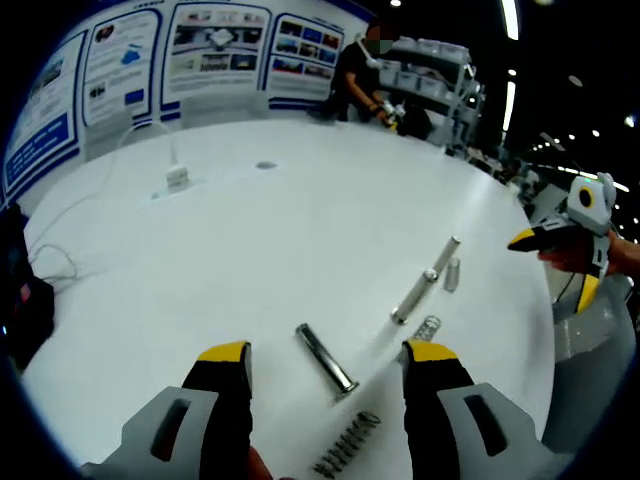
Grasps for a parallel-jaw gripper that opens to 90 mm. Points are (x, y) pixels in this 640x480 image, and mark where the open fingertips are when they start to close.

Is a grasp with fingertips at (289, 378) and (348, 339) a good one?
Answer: Yes

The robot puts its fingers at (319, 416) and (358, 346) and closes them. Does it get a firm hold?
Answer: Yes

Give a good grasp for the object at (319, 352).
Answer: [[304, 375], [340, 347]]

